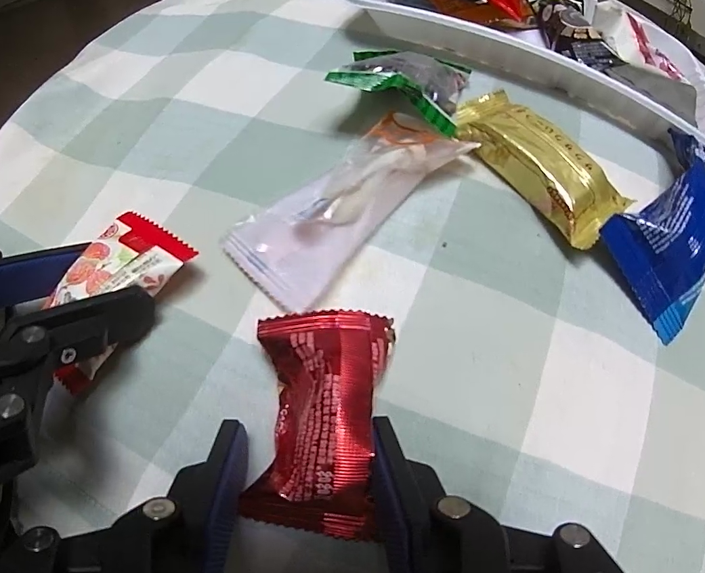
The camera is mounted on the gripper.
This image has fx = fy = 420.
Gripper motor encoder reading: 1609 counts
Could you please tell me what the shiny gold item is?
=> It is a small snack or sweet in a shiny gold wrapper.
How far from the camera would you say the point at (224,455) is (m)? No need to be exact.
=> 0.09 metres
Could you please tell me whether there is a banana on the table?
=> No, there isn't.
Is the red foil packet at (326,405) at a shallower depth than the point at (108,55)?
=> yes
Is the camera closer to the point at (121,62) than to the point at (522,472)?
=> no
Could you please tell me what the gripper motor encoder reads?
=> The gripper motor encoder reads 1609 counts.
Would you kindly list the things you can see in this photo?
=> Wrapped snacks, a checked tablecloth, a white tray and black gripper parts.
